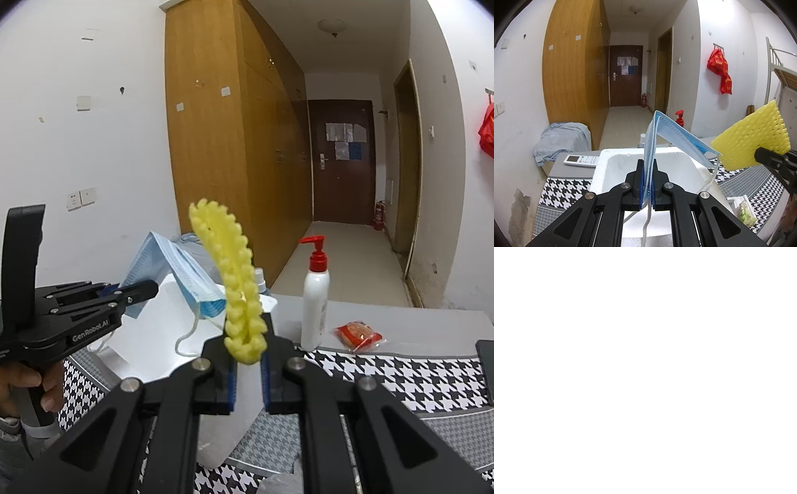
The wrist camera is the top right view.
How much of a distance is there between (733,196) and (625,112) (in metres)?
3.24

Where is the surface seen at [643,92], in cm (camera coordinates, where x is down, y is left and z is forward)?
(-130.4, 7.7, 369.9)

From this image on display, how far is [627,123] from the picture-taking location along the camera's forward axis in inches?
101.73

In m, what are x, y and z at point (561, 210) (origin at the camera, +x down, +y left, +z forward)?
(0.214, 0.234, 0.199)

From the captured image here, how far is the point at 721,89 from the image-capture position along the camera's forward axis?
1229 mm

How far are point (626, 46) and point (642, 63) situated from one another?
0.79 m

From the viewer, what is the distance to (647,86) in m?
3.52

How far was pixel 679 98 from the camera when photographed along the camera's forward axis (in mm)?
1681

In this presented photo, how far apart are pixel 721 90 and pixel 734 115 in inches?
24.53

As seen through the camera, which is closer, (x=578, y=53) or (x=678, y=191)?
(x=678, y=191)

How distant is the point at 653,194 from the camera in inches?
2.94

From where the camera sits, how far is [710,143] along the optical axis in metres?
0.53

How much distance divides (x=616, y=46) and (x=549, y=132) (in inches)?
126.27

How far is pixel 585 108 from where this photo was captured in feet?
3.80

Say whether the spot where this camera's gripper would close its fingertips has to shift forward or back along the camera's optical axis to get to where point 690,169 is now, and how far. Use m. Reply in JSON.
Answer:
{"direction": "forward", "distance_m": 0.059}

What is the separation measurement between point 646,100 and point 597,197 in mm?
3734

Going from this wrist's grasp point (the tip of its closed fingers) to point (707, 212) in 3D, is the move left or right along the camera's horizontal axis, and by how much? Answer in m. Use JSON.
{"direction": "right", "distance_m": 0.037}

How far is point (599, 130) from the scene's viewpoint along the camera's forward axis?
184.1cm

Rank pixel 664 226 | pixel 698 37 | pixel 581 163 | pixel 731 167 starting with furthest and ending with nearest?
pixel 698 37 > pixel 581 163 > pixel 664 226 > pixel 731 167

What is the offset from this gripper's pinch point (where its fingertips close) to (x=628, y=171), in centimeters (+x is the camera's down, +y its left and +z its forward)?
(4.1, 3.4, 8.7)

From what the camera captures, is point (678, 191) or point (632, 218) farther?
point (632, 218)

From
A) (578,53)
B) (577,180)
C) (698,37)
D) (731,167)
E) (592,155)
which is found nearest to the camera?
(731,167)

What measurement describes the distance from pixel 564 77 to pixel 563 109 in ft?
1.20

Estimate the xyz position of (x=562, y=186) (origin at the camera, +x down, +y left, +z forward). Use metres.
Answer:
(0.174, 0.272, 0.272)

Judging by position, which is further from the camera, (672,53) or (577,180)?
(672,53)

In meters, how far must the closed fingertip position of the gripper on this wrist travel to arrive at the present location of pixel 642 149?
0.09

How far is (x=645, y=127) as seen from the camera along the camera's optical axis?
2.41 m
